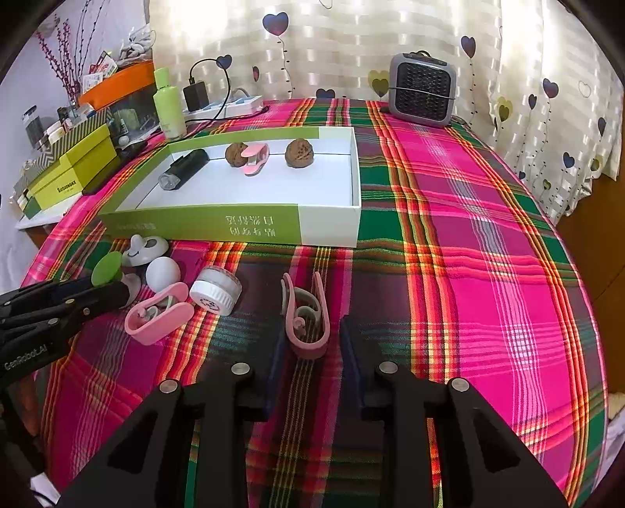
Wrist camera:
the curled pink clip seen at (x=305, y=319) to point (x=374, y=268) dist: 5.7 cm
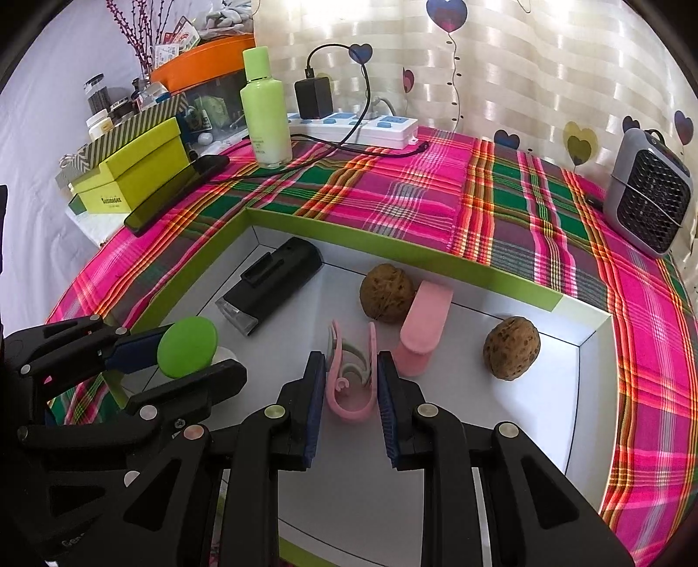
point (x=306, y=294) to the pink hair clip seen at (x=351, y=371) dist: 6.0 cm
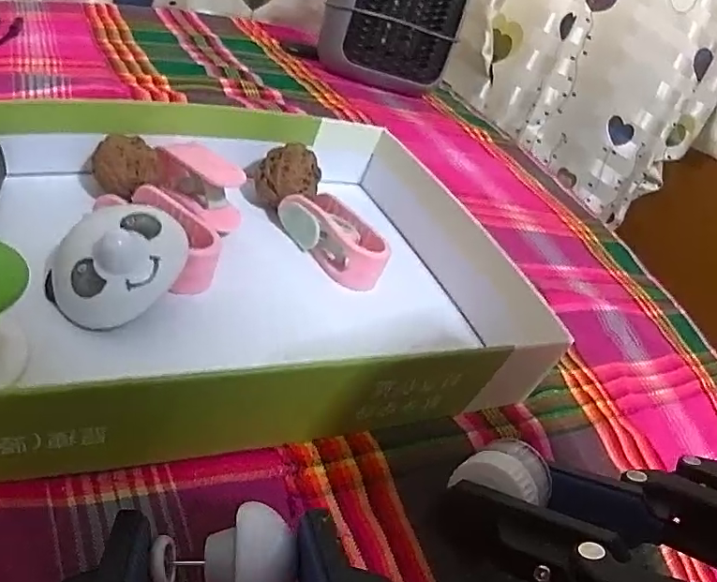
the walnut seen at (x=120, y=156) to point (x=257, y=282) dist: 7.1 cm
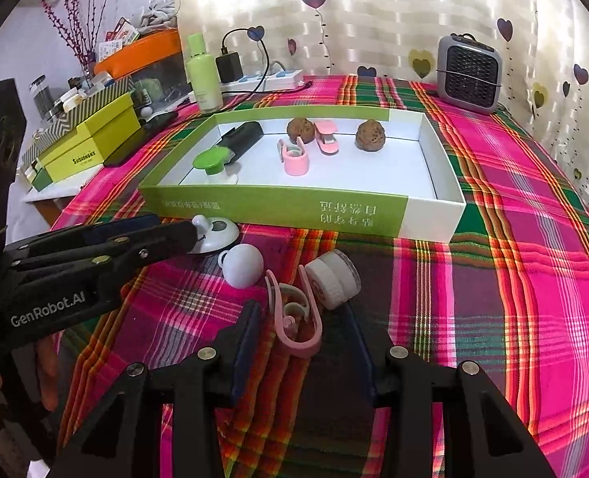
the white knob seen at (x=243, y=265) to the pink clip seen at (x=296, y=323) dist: 4.4 cm
